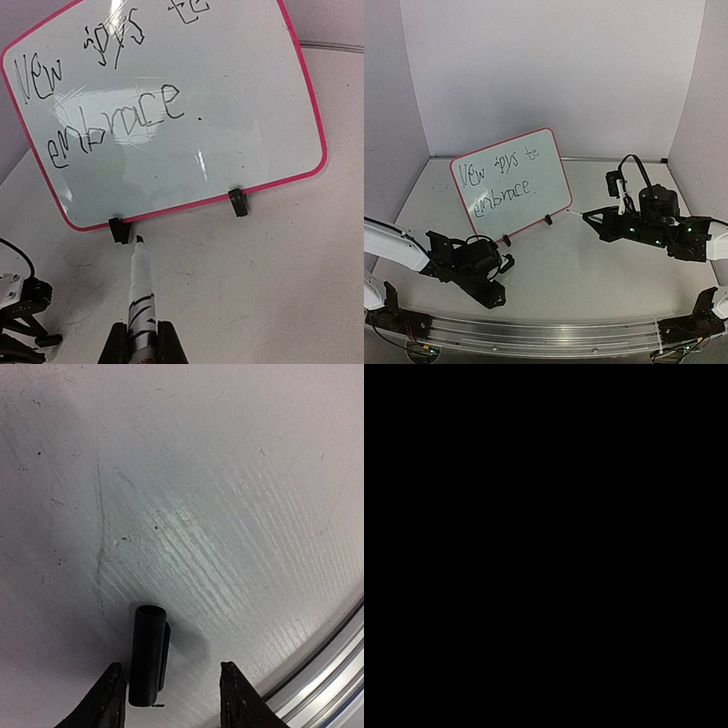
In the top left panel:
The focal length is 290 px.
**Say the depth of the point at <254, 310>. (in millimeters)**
274 mm

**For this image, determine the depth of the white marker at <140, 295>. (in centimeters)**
10.4 cm

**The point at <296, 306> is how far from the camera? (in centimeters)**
26.0 cm

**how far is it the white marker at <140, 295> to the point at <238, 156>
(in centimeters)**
23.9 cm

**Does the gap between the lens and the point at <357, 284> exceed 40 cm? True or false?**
False

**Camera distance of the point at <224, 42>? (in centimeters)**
27.7 cm

